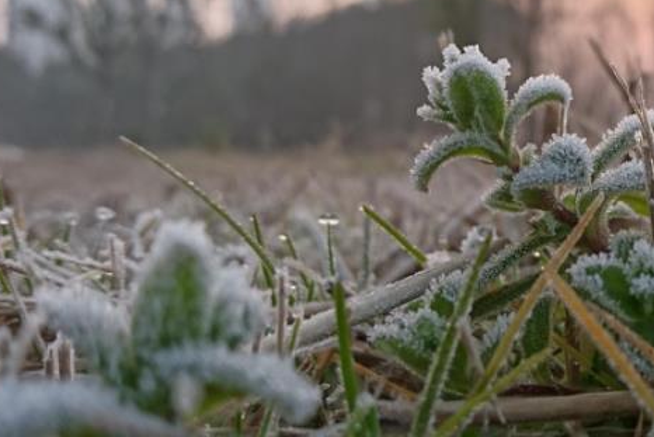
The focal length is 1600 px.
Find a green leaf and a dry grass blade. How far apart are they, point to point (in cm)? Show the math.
Green leaf: pixel (174, 290), depth: about 13.3 cm
Dry grass blade: pixel (538, 409), depth: about 17.3 cm
Gap in the image plane: about 3.5 cm
Depth gap = 17.3 - 13.3 = 4.0 cm
Distance = sqrt(gap in the image plane^2 + depth gap^2) = sqrt(3.5^2 + 4.0^2) = 5.3 cm
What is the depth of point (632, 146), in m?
0.186
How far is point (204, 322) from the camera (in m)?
0.133
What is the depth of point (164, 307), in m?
0.133
